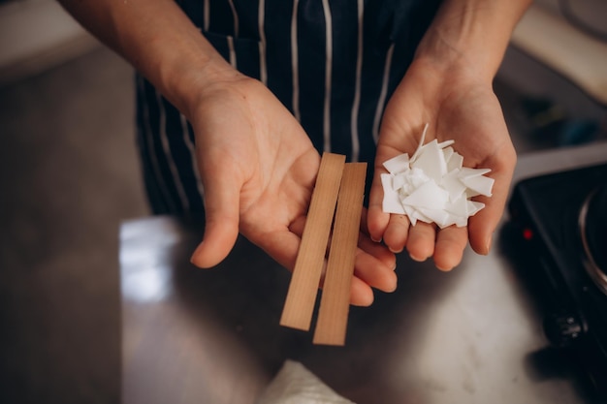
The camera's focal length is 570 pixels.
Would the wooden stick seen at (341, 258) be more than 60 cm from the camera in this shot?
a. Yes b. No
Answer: b. No
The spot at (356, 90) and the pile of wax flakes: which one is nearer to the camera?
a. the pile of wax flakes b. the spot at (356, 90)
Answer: a. the pile of wax flakes
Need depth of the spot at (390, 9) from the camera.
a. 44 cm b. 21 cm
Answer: a. 44 cm
